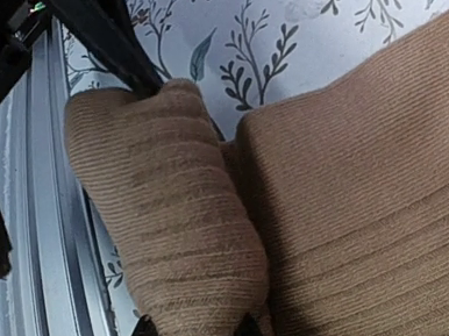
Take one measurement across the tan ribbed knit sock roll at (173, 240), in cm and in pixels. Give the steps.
Physical size ≈ 3.2 cm
Endpoints: (122, 261), (245, 213)
Size in the image = sqrt((245 - 122)^2 + (261 - 213)^2) = 132 px
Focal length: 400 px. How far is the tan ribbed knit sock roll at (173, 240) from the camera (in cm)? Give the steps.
Depth = focal length * physical size / size in the image = 400 * 3.2 / 132 = 9.7 cm
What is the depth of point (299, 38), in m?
0.145
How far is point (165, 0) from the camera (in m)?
0.224
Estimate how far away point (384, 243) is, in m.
0.084
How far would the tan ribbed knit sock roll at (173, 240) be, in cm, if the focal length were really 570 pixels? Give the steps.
Depth = focal length * physical size / size in the image = 570 * 3.2 / 132 = 13.8 cm
